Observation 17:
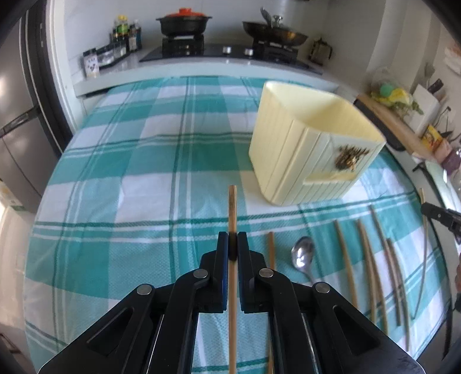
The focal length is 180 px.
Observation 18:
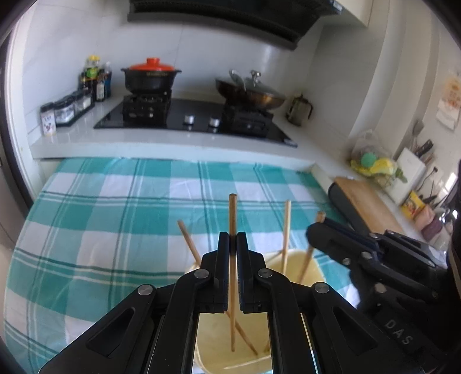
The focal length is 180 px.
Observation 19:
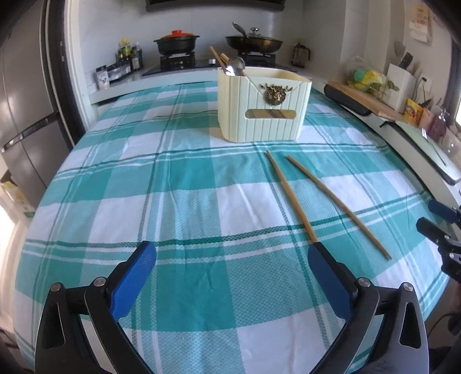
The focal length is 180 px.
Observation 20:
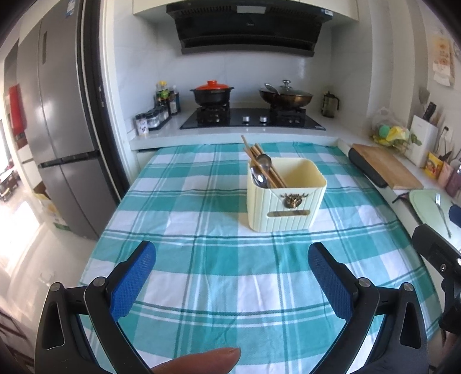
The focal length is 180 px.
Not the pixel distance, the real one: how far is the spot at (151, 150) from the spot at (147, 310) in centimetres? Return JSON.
{"answer_cm": 74.2}
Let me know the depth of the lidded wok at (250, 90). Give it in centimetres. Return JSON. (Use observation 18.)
{"answer_cm": 57.6}
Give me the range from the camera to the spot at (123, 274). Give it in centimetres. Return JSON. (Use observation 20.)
{"answer_cm": 7.3}
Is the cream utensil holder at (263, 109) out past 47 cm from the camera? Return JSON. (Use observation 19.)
{"answer": false}
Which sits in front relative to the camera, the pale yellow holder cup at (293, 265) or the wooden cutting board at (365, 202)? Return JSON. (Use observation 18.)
{"answer": "pale yellow holder cup"}
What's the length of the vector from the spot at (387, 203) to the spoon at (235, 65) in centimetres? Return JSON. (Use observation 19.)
{"answer_cm": 37.6}
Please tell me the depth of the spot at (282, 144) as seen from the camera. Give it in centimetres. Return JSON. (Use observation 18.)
{"answer_cm": 66.5}
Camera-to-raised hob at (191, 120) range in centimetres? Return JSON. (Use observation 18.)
{"answer_cm": 57.2}
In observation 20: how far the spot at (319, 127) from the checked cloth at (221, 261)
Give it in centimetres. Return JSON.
{"answer_cm": 83.6}
